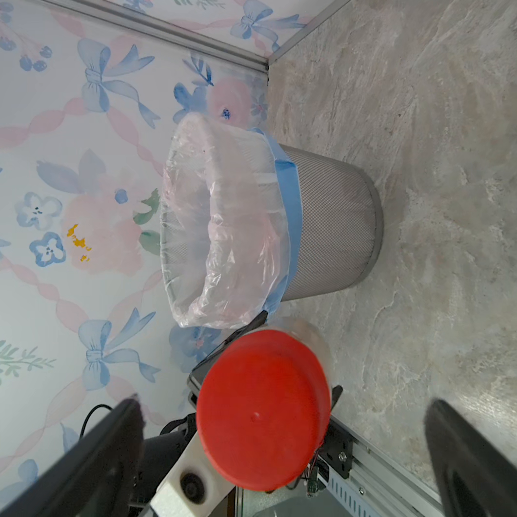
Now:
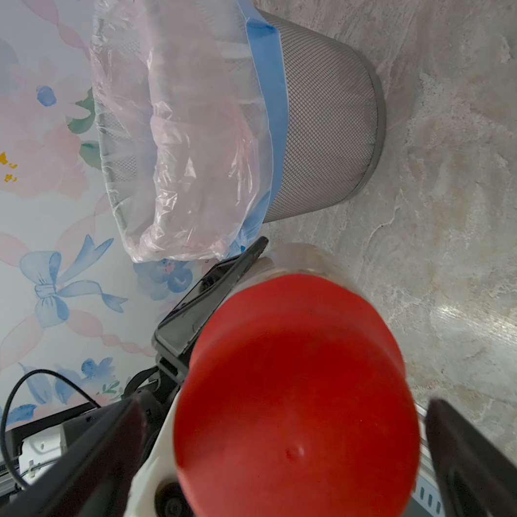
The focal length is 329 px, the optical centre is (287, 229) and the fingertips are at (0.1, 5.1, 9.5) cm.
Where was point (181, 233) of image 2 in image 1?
[220, 303]
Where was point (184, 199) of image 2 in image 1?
[225, 278]
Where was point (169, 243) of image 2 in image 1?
[210, 310]
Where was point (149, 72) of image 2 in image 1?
[210, 193]
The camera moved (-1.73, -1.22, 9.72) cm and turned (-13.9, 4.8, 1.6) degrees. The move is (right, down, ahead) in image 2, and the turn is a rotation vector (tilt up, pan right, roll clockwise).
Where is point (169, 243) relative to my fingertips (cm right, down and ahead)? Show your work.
Match in image 1: (210, 310)
Lens distortion: small
Corrected for the turn = (210, 310) rotated by (13.9, -4.8, -1.6) degrees = (184, 232)
Disparity in x = 184 - 169 = 15 px
Pixels from centre = 184 - 287 = -103 px
Depth = (focal length · move right - pixels from centre · move ahead) / disparity = (329 · (-1.73) - (-103) · 9.72) / 15 = (-569.17 - (-1001.16)) / 15 = 431.99 / 15 = 28.8 cm
Right of the camera ≈ -10.4 cm
Down from the camera ≈ 1.1 cm
From the fingertips = (right, down, depth) - fingertips = (-10.4, 1.1, 28.8) - (0.1, 5.1, 9.5) = (-10.5, -4.0, 19.3) cm
Would the fingertips close on that exact spot? no
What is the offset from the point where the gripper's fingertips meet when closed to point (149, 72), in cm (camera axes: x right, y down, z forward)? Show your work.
Match in image 1: (210, 193)
Lens distortion: small, but non-square pixels can throw off triangulation
Depth by eye ≈ 21.9 cm
Right of the camera ≈ -9.2 cm
Down from the camera ≈ -9.8 cm
From the fingertips = (right, down, depth) - fingertips = (-9.2, -9.8, 21.9) - (0.1, 5.1, 9.5) = (-9.3, -14.9, 12.4) cm
Would the fingertips close on that exact spot? no
